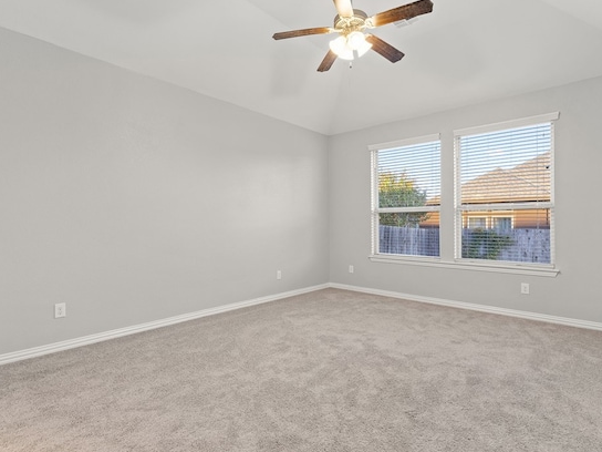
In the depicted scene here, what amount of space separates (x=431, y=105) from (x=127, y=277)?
4226mm

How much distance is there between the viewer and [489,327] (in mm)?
3666

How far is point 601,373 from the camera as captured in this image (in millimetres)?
2558

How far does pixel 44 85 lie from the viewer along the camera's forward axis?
2911mm

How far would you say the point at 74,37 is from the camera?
2976mm

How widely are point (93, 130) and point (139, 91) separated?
0.65 metres

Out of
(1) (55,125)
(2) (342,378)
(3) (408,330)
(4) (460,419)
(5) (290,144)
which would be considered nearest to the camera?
(4) (460,419)

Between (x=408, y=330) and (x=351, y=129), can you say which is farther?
(x=351, y=129)

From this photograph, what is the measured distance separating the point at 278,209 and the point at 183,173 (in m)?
1.55

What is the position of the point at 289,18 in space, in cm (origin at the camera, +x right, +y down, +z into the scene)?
(-12, -213, 356)

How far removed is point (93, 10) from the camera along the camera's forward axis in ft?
9.34

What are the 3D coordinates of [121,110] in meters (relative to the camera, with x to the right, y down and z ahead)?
(-1.78, -1.14, 3.39)

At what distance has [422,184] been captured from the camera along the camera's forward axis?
495 cm

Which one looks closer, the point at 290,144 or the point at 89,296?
the point at 89,296

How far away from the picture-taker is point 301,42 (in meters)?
4.03

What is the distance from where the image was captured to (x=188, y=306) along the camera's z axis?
3950mm

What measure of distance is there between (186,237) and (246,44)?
2.21 meters

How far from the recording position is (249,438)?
1.78m

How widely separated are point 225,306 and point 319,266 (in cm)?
191

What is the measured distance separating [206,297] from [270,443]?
2.59 meters

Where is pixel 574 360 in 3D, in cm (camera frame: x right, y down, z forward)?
(218, 107, 280)

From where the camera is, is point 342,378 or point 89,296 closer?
point 342,378

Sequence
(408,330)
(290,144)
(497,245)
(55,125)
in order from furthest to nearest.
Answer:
(290,144)
(497,245)
(408,330)
(55,125)
